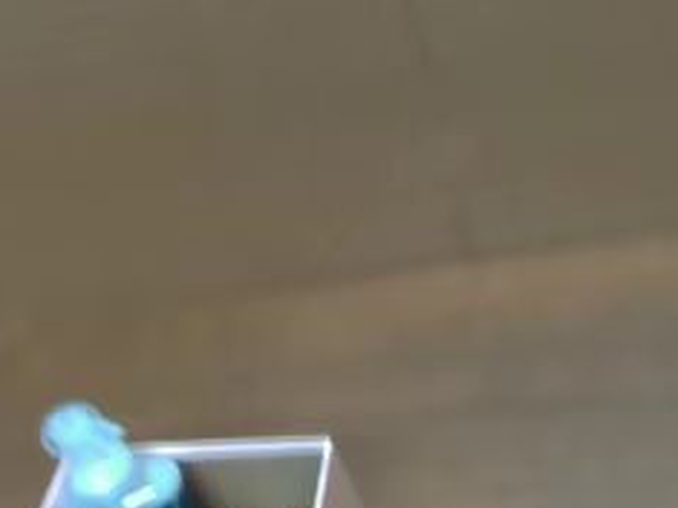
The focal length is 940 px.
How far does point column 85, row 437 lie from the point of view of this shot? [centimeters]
Around 54.6 centimeters
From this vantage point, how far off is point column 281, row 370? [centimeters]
Around 77.3 centimeters
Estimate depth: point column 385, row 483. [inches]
Around 26.0 inches
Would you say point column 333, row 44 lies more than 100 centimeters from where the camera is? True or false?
False
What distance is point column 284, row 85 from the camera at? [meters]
Around 0.710 meters
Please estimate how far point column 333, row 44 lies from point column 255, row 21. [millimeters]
Around 58 millimeters
